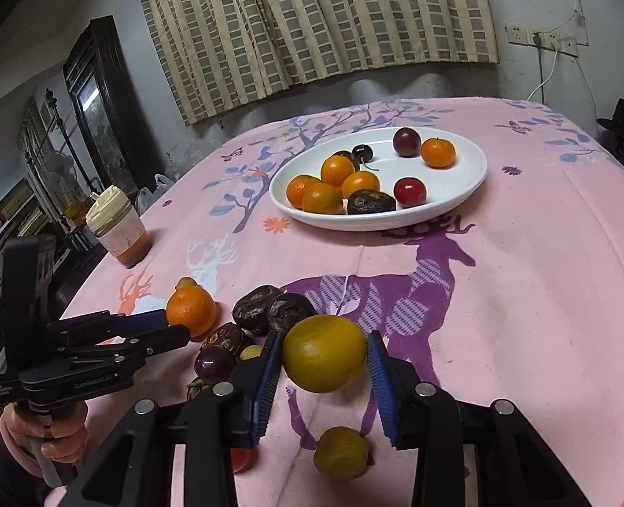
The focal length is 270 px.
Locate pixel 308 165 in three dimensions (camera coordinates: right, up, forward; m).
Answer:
(-0.006, 0.126, 0.374)

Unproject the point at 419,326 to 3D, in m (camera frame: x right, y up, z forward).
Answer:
(0.068, -0.046, 0.160)

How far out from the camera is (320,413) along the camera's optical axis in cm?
13.7

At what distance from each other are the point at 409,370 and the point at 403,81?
1099 mm

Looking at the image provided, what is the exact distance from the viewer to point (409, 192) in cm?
23.1

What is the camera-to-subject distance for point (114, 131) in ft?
3.810

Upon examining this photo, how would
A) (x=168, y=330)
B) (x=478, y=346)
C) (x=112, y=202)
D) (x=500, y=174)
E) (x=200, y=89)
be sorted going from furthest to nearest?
(x=200, y=89) → (x=112, y=202) → (x=500, y=174) → (x=168, y=330) → (x=478, y=346)

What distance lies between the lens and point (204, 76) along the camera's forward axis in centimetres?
97.0

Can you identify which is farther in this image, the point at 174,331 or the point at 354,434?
the point at 174,331

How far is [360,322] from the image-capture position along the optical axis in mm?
177

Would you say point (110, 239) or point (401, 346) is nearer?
point (401, 346)

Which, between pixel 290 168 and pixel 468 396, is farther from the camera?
pixel 290 168

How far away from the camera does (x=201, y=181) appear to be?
1.752ft

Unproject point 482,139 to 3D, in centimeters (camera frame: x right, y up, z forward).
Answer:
(26.2, 18.3, 33.5)

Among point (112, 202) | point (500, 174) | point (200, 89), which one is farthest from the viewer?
point (200, 89)

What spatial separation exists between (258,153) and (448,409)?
57.7cm

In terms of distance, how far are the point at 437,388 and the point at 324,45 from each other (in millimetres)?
1043

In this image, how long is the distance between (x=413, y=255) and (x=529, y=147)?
0.301 meters

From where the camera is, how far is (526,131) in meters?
0.325

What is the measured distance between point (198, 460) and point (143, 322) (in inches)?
8.06

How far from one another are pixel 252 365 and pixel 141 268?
0.347 metres

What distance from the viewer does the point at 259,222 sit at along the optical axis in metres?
0.324

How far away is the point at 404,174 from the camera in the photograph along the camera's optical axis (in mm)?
305
